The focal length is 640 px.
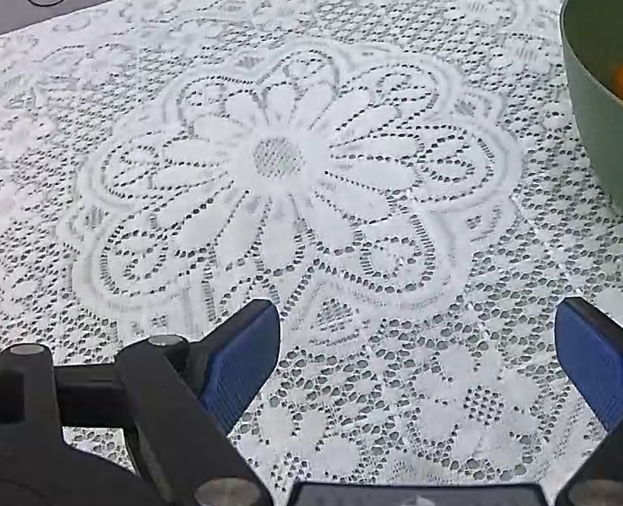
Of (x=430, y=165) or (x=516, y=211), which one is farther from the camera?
(x=430, y=165)

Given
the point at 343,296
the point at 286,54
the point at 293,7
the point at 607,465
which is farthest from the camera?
the point at 293,7

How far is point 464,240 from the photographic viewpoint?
0.296 meters

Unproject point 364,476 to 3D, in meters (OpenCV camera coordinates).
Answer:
(0.017, 0.084, 0.228)

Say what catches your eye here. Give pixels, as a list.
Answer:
- lace cloth (158, 145)

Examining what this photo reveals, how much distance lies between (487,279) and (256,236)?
0.379 ft

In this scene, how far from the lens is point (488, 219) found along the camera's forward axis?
302 mm

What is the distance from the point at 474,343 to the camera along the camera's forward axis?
259 millimetres

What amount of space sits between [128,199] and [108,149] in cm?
5.6

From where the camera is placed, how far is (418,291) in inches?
11.05

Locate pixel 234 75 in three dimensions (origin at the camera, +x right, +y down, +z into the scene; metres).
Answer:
(-0.054, -0.119, 0.422)

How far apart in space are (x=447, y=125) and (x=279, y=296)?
14.3cm

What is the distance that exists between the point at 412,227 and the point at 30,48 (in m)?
0.406

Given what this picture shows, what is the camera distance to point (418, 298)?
279mm

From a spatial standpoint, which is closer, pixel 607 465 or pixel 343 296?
pixel 607 465

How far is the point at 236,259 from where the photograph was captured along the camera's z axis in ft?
1.024

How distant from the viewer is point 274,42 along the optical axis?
1.464 ft

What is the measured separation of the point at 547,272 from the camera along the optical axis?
0.274 meters
